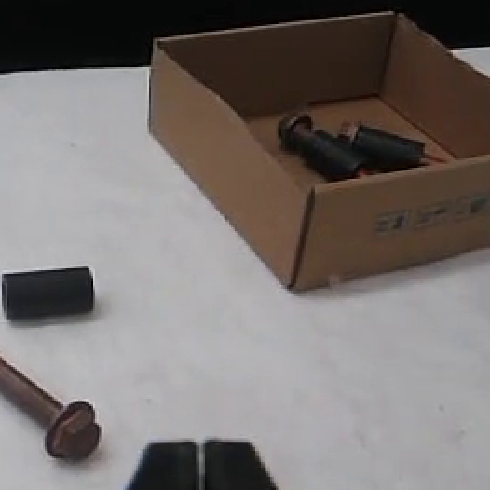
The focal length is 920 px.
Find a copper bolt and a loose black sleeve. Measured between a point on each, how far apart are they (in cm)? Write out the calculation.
Copper bolt: pixel (25, 392), depth ~ 30.3 cm
Loose black sleeve: pixel (51, 293), depth ~ 34.3 cm
Difference in the image plane ~ 3.1 cm
Depth difference = 34.3 - 30.3 = 4.0 cm
Straight-line distance = sqrt(difference in the image plane**2 + depth difference**2) = sqrt(3.1**2 + 4.0**2) = 5.1 cm
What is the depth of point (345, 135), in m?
0.463
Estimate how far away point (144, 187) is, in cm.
43.2
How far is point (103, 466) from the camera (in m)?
0.295
